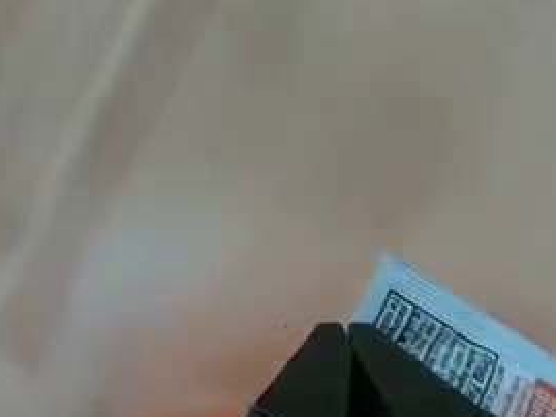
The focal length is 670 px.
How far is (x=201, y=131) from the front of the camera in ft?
0.625

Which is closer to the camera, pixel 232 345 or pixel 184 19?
pixel 184 19

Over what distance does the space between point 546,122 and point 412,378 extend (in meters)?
0.136

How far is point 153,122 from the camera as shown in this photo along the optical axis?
189mm

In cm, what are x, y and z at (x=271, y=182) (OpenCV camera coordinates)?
(-0.2, -0.7, 19.5)

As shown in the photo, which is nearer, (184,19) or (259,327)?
(184,19)

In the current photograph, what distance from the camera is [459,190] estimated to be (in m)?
0.198

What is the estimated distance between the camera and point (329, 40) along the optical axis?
0.612ft

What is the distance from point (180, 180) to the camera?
0.634 ft

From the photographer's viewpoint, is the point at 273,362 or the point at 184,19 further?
the point at 273,362

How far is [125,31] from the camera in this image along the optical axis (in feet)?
0.602

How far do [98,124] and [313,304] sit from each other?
0.268 feet

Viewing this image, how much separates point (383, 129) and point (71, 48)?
89 millimetres

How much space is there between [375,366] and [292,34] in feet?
0.397

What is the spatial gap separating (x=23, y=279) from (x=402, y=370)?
145 millimetres

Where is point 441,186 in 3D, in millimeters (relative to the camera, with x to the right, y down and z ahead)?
(48, -6, 197)

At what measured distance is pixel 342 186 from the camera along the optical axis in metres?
0.196

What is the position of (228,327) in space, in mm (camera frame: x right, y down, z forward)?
(-15, 36, 204)

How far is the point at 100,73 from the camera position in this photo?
0.609 feet

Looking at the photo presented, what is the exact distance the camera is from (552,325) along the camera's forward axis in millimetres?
209
